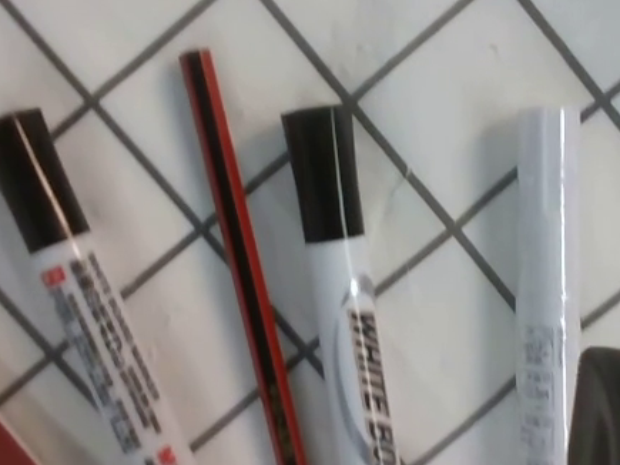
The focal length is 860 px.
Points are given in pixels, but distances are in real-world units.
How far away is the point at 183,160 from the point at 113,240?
0.026m

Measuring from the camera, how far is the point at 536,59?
0.675 feet

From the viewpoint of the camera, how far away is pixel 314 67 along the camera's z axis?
0.209 metres

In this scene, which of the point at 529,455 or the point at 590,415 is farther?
the point at 529,455

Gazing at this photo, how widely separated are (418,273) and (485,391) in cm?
3.4

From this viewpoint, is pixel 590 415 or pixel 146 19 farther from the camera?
pixel 146 19

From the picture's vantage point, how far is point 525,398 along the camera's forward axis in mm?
207

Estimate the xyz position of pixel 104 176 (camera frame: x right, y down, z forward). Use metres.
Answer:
(-0.050, -0.014, 0.212)

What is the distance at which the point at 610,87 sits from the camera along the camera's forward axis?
205 millimetres

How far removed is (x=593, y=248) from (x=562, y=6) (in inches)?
2.32

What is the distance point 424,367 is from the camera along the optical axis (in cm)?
21.2

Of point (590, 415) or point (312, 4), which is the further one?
point (312, 4)

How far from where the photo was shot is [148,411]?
20.3 cm

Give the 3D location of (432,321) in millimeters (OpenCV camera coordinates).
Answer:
(30, 22, 211)

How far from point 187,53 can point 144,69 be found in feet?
0.043

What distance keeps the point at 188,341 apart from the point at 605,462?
13.6 centimetres

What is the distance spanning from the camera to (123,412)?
20.2cm

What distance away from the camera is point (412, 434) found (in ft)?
0.698

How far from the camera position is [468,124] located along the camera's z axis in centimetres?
20.8

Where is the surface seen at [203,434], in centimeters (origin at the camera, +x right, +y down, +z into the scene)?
(-2.6, 5.0, 21.5)

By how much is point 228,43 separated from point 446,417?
0.106m
